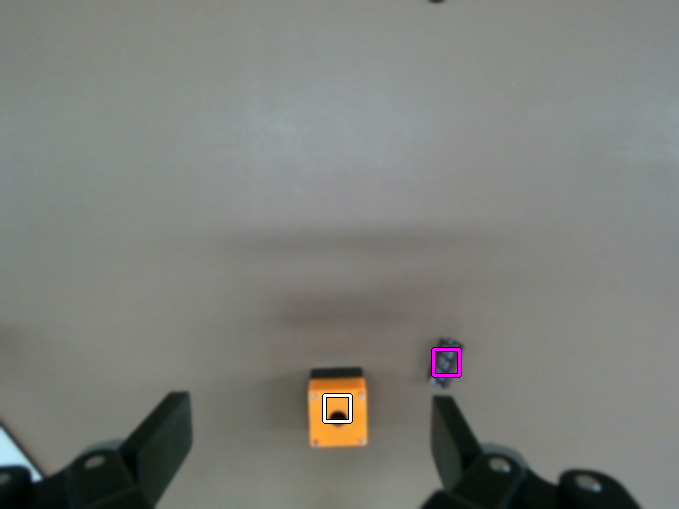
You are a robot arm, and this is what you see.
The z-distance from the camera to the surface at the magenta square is 0.54 meters.
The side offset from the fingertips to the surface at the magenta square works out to 0.15 meters to the right.
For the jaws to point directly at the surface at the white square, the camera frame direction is down.
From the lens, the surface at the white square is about 0.51 meters away.
